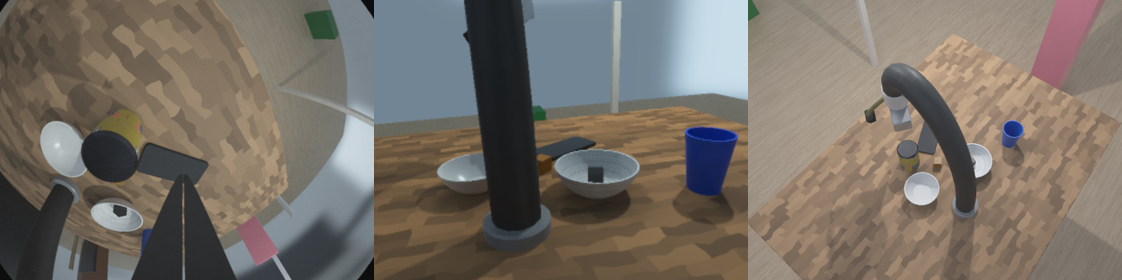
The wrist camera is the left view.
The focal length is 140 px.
- At what distance from the camera does the block at pixel [120, 211] appear?
- 11.3 inches
- Range to the can at pixel [113, 147]?
- 5.4 inches
- Give me the range from the camera to the phone at pixel [169, 164].
- 11.2 inches
- Relative to the camera, is the point at [222, 28] nearer than the point at [253, 154]? Reply YES or NO.
- YES
- Which one is more in the foreground, the point at [252, 172] or the bowl at pixel [63, 148]?
- The bowl at pixel [63, 148]
